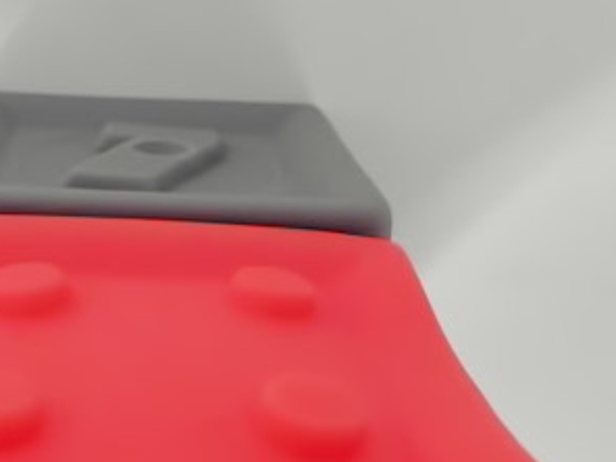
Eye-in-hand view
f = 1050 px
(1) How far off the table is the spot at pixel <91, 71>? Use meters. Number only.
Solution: 0.000
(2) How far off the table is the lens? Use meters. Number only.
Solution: 0.161
